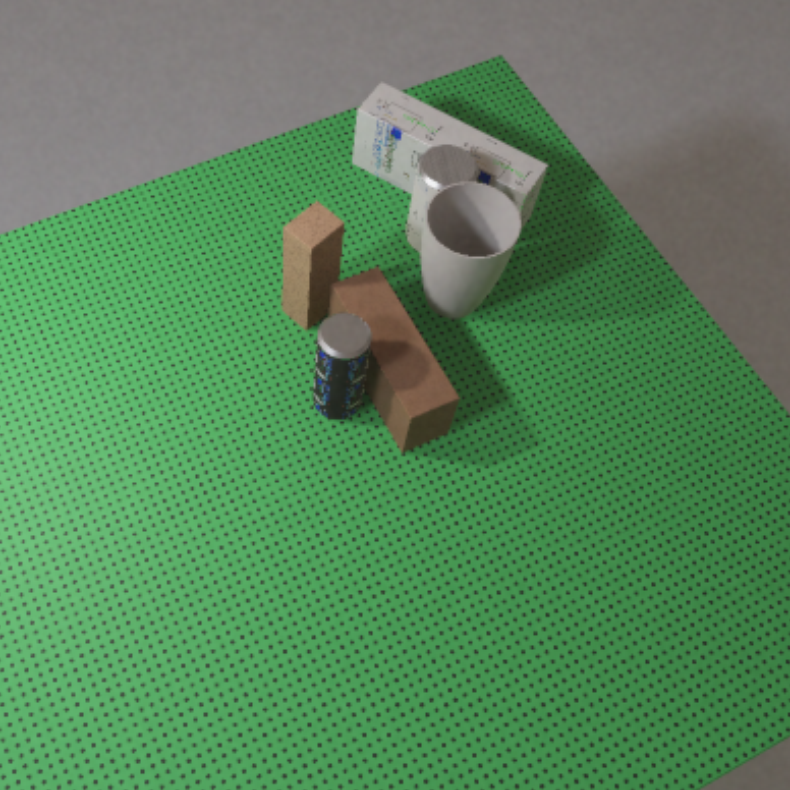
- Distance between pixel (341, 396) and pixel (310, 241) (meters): 0.159 metres
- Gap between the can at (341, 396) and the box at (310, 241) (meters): 0.067 metres
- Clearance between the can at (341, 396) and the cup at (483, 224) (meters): 0.118 metres
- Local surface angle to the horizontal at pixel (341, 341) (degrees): 2°
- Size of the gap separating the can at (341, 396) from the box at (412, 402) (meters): 0.007 metres
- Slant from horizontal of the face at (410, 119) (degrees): 0°
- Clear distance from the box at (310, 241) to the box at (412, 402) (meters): 0.010 metres
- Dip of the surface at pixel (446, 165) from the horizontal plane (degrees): 0°
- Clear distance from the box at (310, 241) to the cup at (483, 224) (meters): 0.085 metres
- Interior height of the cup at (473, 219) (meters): 0.135 metres
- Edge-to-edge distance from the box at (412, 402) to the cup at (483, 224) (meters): 0.045 metres
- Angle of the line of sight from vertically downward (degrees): 30°
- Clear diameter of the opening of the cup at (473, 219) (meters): 0.095 metres
